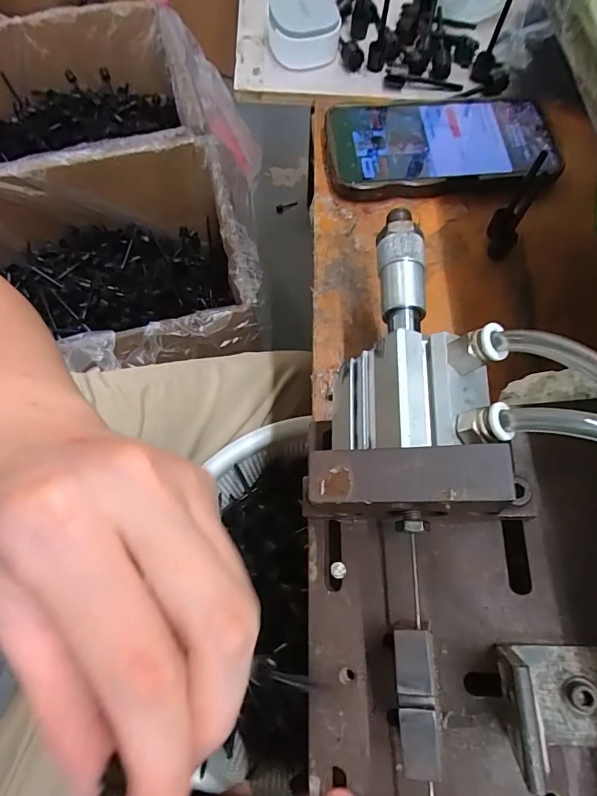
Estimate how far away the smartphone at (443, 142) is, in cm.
32.2
